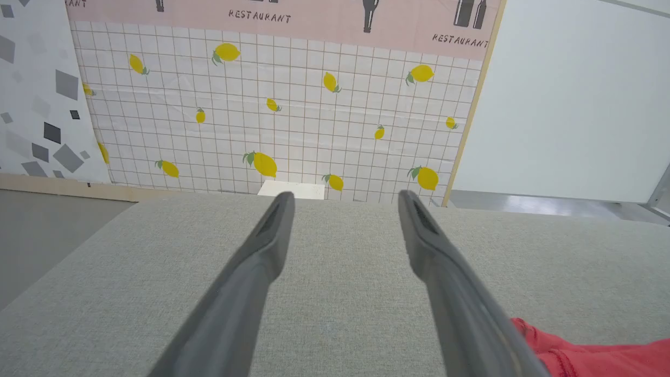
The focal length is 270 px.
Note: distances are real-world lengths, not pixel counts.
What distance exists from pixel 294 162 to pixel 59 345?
0.78 meters

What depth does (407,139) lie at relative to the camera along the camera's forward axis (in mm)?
910

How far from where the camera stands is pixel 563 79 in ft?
3.27

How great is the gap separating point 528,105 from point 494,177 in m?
0.33

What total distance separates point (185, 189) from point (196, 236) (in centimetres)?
76.2

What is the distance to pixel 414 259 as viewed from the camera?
0.290 ft

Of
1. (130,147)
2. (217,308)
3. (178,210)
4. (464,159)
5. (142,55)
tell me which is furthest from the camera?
(464,159)

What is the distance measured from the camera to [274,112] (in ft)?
2.83

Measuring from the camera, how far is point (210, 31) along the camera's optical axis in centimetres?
74.7

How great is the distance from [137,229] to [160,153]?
0.69 m

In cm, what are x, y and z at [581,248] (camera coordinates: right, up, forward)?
(36.7, -9.0, 38.0)

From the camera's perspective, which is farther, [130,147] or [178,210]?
[130,147]

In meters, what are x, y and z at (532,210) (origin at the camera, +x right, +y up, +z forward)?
(0.963, -0.109, 1.270)

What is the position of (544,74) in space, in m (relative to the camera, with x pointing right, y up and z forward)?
(0.818, 0.444, 0.989)

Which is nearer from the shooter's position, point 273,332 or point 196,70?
point 273,332

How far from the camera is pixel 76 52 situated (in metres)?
0.76

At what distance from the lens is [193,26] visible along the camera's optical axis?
0.74 meters

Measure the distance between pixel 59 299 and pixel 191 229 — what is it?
0.474ft

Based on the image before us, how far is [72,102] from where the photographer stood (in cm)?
83.7

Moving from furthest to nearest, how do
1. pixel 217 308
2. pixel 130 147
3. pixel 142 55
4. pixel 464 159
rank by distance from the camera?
1. pixel 464 159
2. pixel 130 147
3. pixel 142 55
4. pixel 217 308

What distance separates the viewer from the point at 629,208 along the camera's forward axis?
4.298 feet

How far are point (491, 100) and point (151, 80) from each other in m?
1.22

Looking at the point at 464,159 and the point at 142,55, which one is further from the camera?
the point at 464,159
